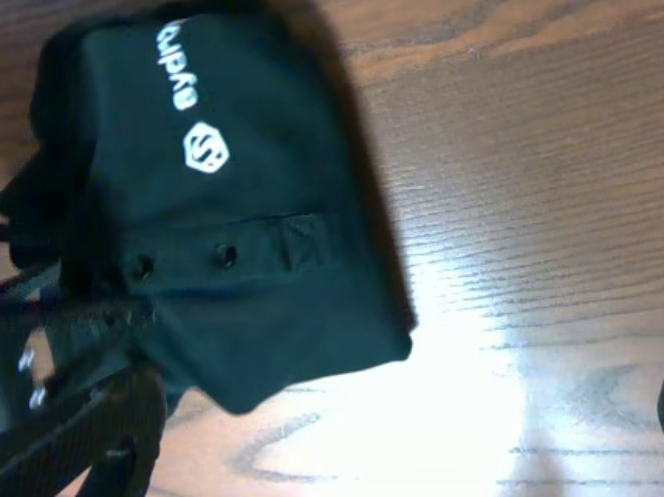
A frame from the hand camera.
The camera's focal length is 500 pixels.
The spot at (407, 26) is 0 centimeters above the table.
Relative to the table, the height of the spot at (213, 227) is 5 centimeters.
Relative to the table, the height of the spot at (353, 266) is 3 centimeters.
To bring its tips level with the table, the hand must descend 19 centimeters.
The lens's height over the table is 27 centimeters.
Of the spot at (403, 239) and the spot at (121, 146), the spot at (121, 146) is higher.
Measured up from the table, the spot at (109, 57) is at 5 centimeters.
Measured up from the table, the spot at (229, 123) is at 5 centimeters.
